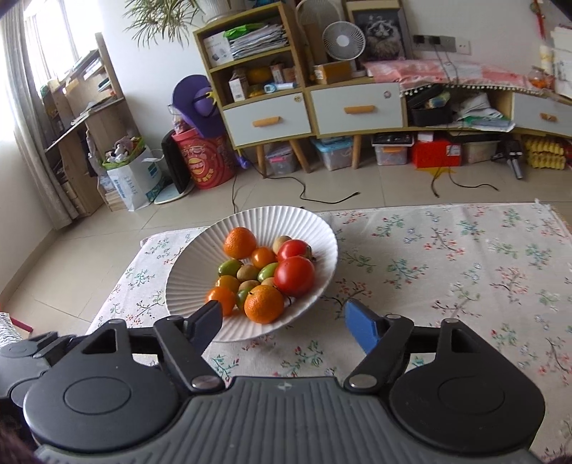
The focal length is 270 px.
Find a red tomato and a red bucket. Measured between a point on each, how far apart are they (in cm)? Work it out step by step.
Red tomato: pixel (295, 273), depth ~ 24.3 cm
Red bucket: pixel (209, 158), depth ~ 127.8 cm
Difference in the image plane ~ 60.0 cm
Depth difference = 127.8 - 24.3 = 103.5 cm
Straight-line distance = sqrt(difference in the image plane**2 + depth difference**2) = sqrt(60.0**2 + 103.5**2) = 119.6 cm
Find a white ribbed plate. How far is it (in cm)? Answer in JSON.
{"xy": [193, 276], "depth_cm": 32.2}
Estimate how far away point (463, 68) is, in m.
0.715
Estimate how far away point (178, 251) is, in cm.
42.8
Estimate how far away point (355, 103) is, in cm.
91.8
